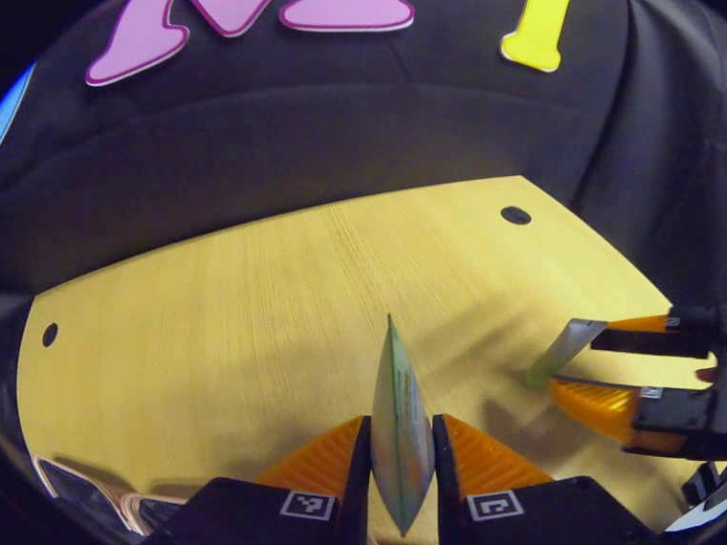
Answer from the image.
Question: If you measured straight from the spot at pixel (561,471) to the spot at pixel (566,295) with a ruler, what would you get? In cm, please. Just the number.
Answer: 27.5

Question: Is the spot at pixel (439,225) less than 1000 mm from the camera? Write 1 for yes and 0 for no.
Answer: 1

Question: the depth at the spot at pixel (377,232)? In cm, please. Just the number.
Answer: 42.3

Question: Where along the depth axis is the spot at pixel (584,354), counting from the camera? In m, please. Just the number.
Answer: 0.291

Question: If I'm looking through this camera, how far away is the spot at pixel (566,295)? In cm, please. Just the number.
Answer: 36.4

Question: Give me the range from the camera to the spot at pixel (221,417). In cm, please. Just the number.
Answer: 24.2

